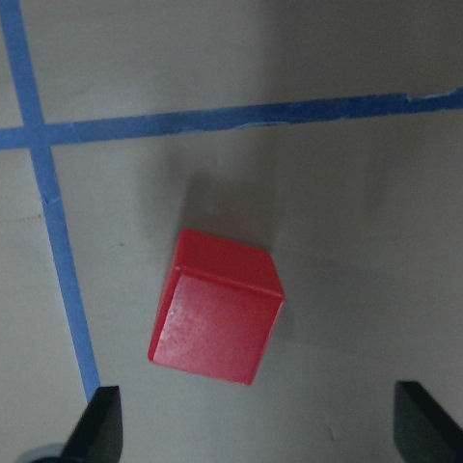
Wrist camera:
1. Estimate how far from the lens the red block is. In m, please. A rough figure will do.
roughly 0.19 metres
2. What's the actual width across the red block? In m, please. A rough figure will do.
roughly 0.05 metres
